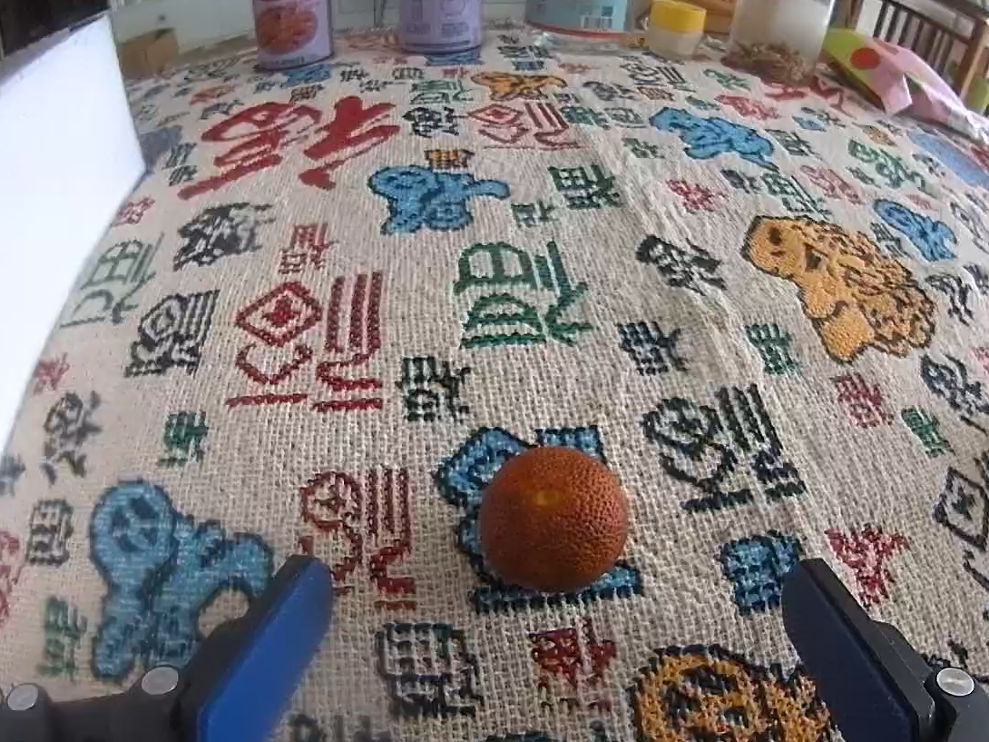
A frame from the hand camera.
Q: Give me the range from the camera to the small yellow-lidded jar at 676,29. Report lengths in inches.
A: 14.9 inches
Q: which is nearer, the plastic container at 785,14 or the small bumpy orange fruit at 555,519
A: the small bumpy orange fruit
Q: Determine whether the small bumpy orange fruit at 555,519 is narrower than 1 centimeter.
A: no
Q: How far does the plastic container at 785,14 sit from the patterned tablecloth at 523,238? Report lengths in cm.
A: 37.5 centimeters
